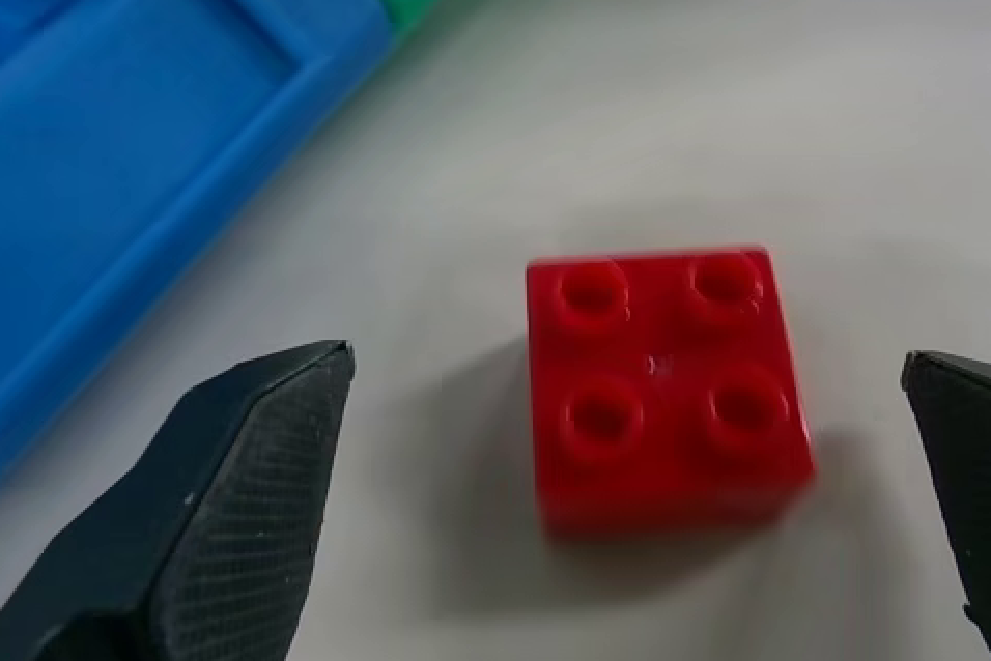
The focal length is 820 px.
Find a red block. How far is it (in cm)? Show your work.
Position in the image: (664, 388)
Opposite edges: (659, 253), (677, 528)
Span in the image = √((677 - 659)² + (528 - 253)²) = 276 px
Actual span ≈ 3.6 cm
Distance = focal length × actual span / span in the image = 820 × 3.6 / 276 = 10.7 cm
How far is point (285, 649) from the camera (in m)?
0.08
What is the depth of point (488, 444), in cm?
11.8
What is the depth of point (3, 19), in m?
0.13
